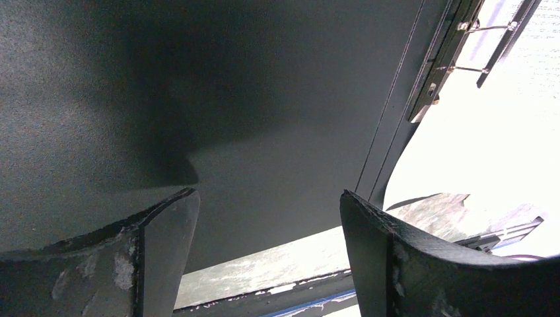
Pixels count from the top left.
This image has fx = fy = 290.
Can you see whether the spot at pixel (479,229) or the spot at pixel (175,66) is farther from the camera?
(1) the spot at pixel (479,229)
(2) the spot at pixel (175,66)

(1) the spot at pixel (479,229)

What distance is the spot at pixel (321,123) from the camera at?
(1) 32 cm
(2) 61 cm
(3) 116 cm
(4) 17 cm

(4) 17 cm

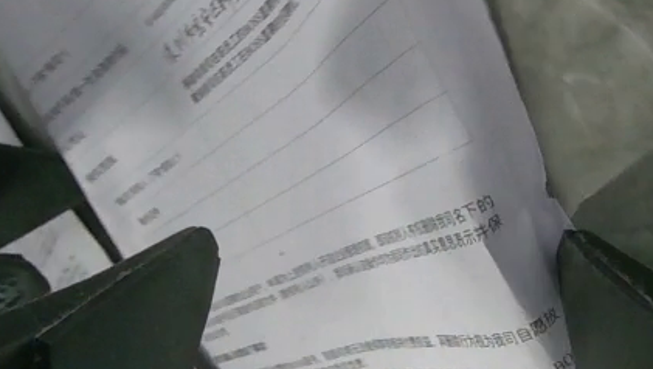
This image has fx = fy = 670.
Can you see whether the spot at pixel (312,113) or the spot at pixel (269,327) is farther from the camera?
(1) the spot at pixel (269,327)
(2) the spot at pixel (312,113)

(1) the spot at pixel (269,327)

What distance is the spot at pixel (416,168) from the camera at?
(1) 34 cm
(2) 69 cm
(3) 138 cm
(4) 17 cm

(4) 17 cm

